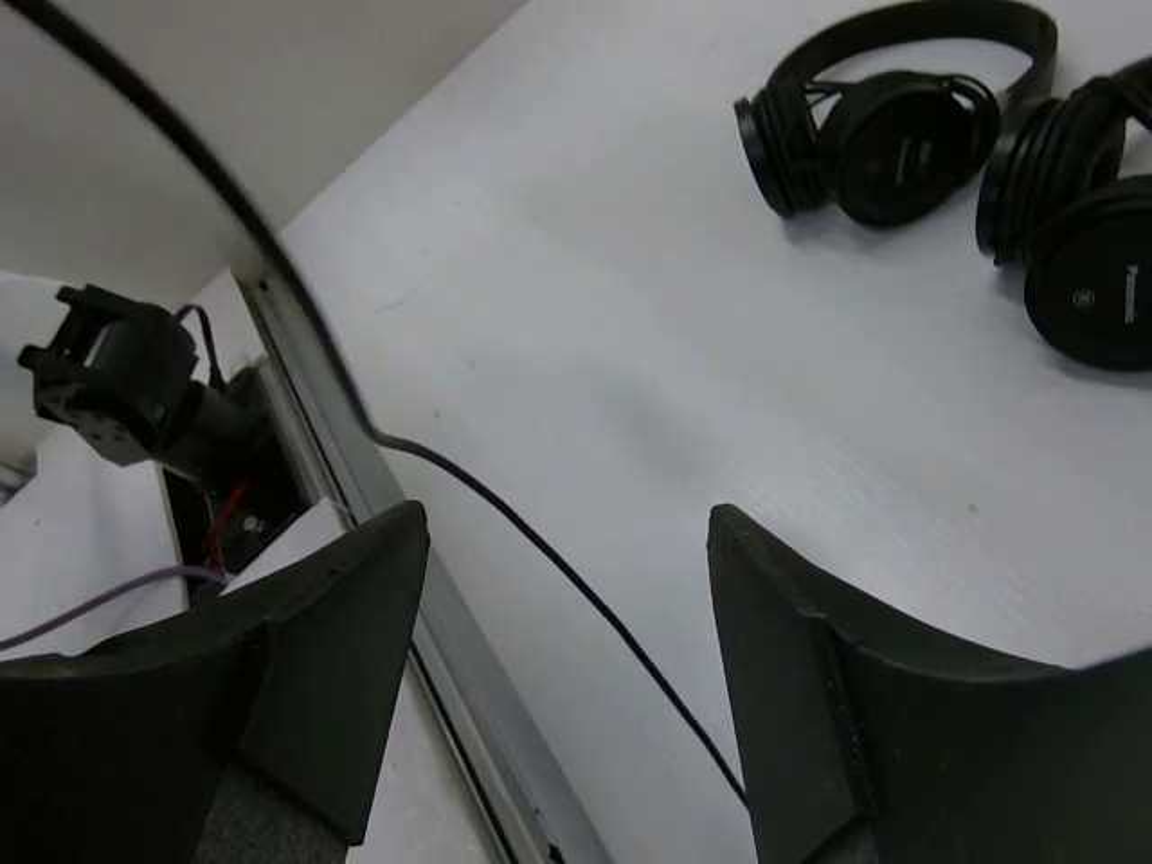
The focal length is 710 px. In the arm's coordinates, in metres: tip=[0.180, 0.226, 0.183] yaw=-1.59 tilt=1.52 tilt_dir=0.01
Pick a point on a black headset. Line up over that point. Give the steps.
Black headset: at (906, 135)
Where the gripper would land: (783, 711)
Offset right in the picture ≈ 0.110 m
Offset up in the picture ≈ 0.230 m
Picture right, in the arm's axes = (cos(yaw), sin(yaw)) = (cos(-1.59), sin(-1.59)) = (-0.019, -1.000)
Picture up, in the arm's axes = (-sin(yaw), cos(yaw)) = (1.000, -0.019)
Move = offset right * picture right + offset up * picture up = 0.110 * (-0.019, -1.000) + 0.230 * (1.000, -0.019) = (0.228, -0.114) m
Goal = tip + move = (0.180, 0.226) + (0.228, -0.114) = (0.408, 0.112) m
Length of the move = sqrt(0.228^2 + (-0.114)^2) = 0.255 m
Lined up before moving (within 0.02 m)? 0.255 >= 0.02, so no
